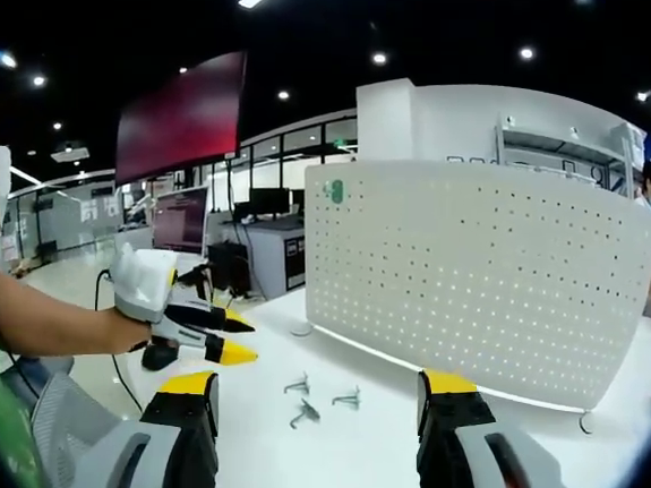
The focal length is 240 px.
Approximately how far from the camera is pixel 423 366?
0.38 meters

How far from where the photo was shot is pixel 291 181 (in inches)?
178.60

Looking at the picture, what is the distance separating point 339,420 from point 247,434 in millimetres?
136

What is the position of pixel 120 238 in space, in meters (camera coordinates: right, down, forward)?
(-3.211, -0.171, 2.746)

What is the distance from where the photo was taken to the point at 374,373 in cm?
39.0

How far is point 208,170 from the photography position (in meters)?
5.42

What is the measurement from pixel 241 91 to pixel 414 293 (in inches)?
25.17

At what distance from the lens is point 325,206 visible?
47.8 centimetres

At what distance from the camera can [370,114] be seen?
258.2cm

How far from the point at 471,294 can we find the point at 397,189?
8.11 inches

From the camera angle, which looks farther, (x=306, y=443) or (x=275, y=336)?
(x=275, y=336)

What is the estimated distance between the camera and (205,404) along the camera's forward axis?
0.07 m

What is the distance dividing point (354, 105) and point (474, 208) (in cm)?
386.6

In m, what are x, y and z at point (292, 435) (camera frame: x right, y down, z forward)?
(-0.044, 0.263, 0.250)

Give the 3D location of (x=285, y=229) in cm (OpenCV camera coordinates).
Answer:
(-39.6, -15.0, 237.9)

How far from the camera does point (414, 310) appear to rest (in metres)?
0.38

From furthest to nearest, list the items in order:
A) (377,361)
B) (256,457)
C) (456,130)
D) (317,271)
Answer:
1. (456,130)
2. (317,271)
3. (377,361)
4. (256,457)

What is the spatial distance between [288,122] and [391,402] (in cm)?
492.2

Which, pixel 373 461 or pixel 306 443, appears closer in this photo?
pixel 373 461

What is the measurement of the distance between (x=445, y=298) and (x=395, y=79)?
291.0 centimetres

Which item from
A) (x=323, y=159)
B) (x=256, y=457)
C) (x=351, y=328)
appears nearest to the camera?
(x=256, y=457)

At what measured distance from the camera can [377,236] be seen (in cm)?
41.2
